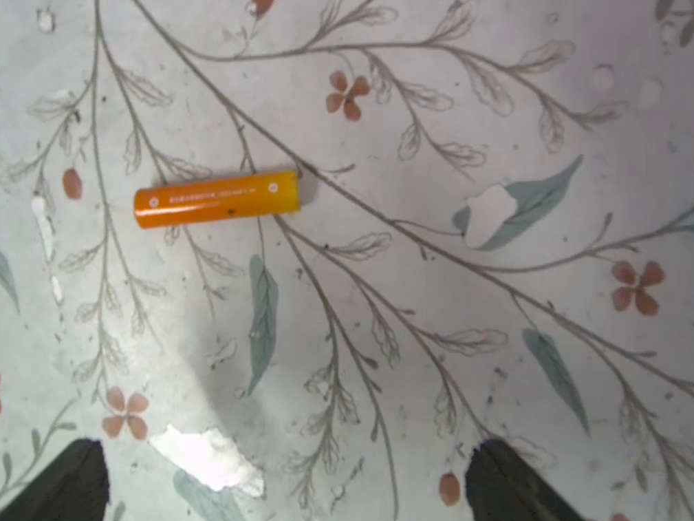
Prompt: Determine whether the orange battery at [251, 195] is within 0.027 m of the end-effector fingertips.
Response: No.

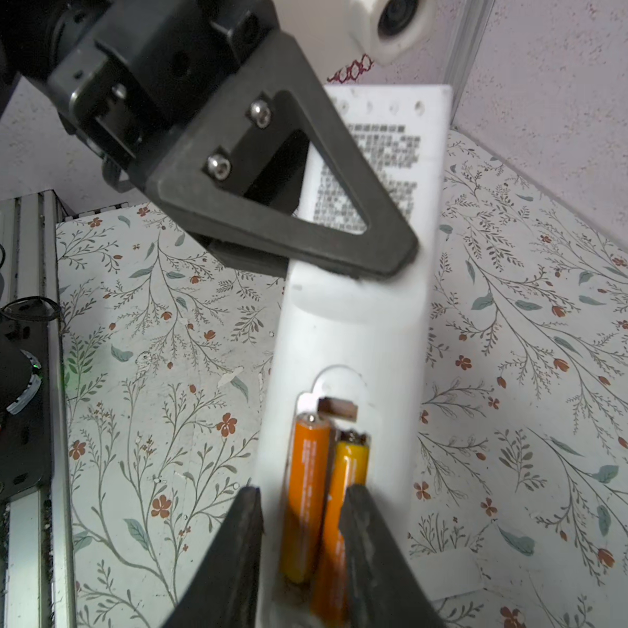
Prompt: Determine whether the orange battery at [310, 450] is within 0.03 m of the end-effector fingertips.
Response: Yes.

